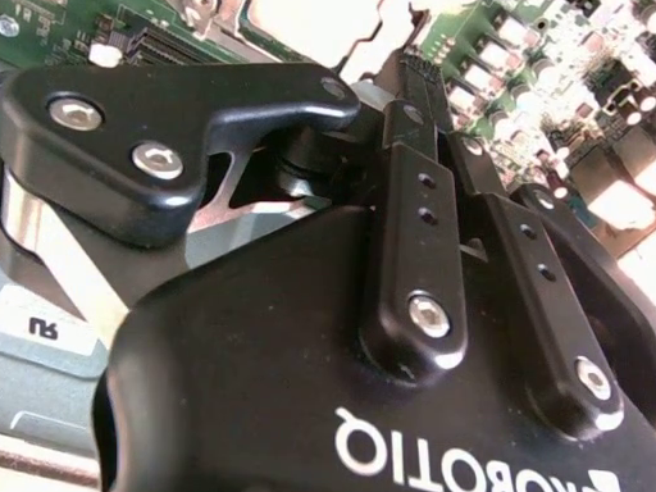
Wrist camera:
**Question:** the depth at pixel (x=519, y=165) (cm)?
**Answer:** 23.2 centimetres

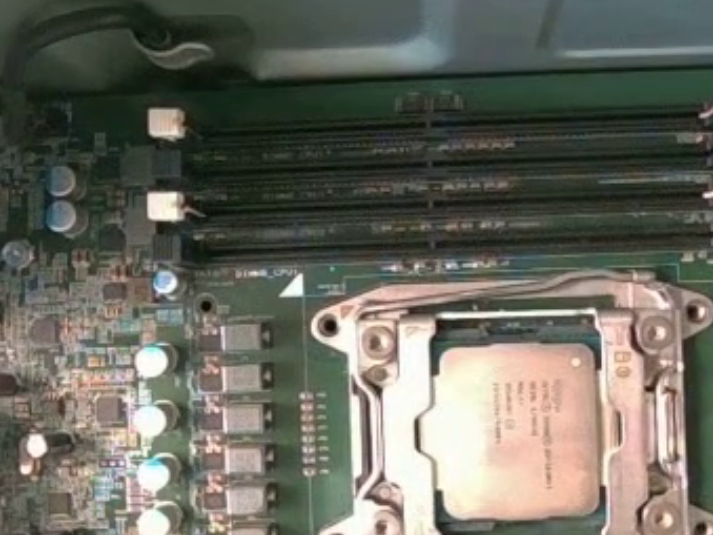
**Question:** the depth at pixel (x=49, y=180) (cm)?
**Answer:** 22.0 centimetres

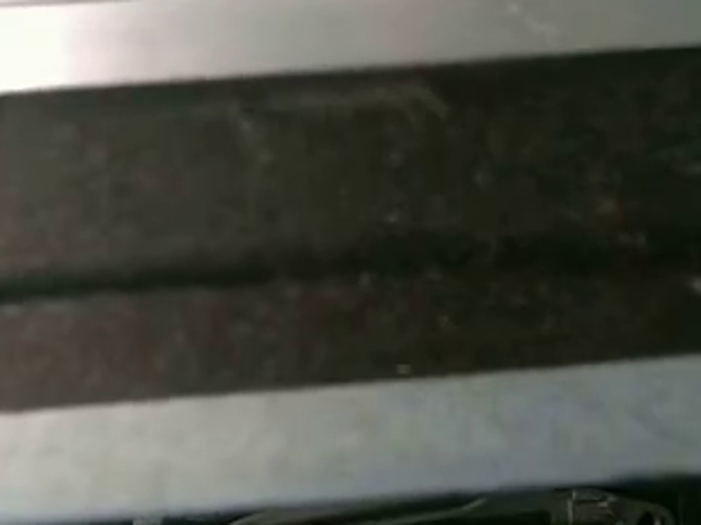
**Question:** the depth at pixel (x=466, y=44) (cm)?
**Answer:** 21.1 centimetres

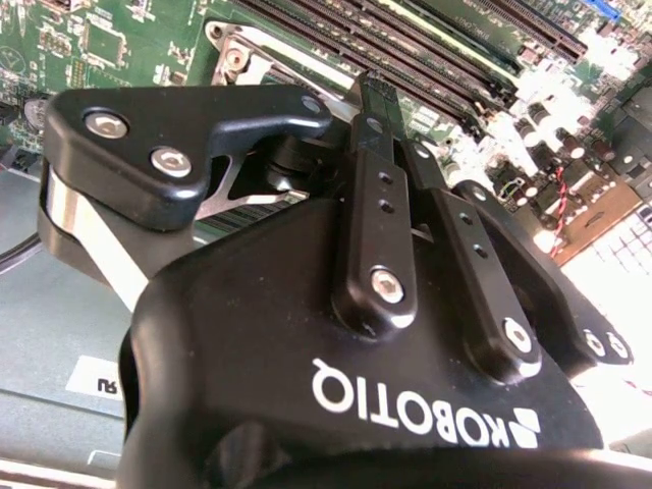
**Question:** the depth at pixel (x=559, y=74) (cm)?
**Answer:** 18.8 centimetres

